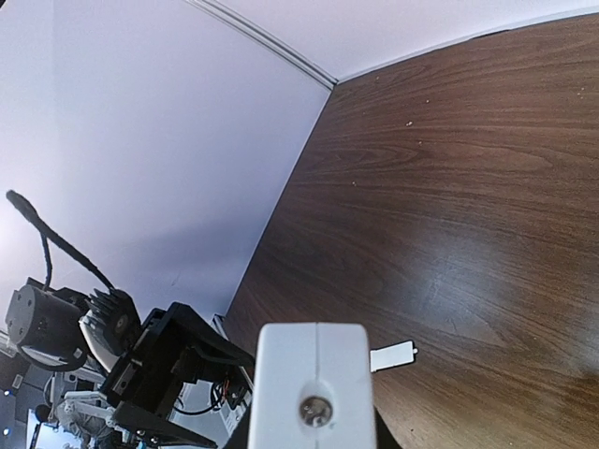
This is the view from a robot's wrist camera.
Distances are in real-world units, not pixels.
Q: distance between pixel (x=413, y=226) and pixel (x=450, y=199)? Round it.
approx. 0.06 m
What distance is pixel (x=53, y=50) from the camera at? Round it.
approx. 0.53 m
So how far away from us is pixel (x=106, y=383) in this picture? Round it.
approx. 0.20 m
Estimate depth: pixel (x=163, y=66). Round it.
approx. 0.67 m
